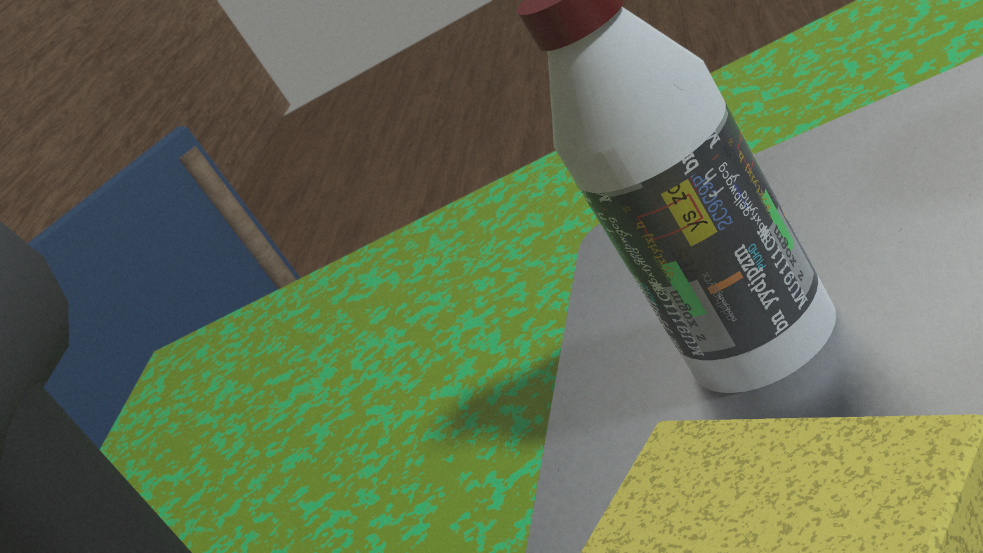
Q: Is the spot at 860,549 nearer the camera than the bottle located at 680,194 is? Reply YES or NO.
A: YES
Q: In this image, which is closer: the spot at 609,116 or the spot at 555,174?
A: the spot at 609,116
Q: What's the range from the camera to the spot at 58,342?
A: 338 mm
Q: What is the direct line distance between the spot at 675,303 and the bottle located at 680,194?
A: 41 mm
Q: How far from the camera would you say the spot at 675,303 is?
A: 408 mm
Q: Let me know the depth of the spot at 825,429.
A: 333 mm
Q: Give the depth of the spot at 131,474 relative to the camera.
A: 645 mm
